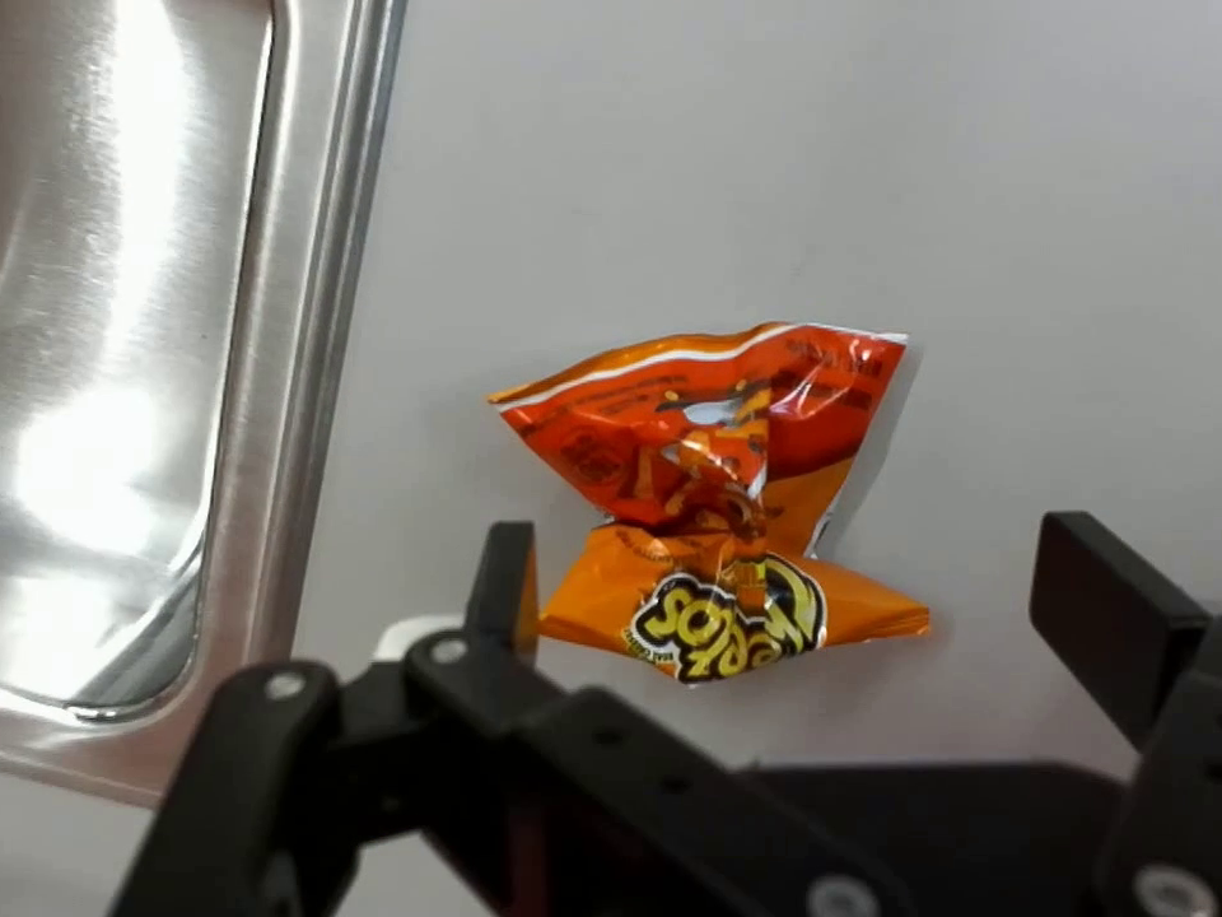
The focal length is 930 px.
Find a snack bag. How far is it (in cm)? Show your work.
Pixel: (700, 428)
Edges: (690, 334), (763, 664)
Size in pixels = √((763 - 690)² + (664 - 334)²) = 338 px
Actual size ≈ 9.2 cm
Depth = focal length · actual size / size in pixels = 930 · 9.2 / 338 = 25.3 cm
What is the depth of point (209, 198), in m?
0.287
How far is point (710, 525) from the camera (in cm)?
26.5
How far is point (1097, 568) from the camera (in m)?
0.140
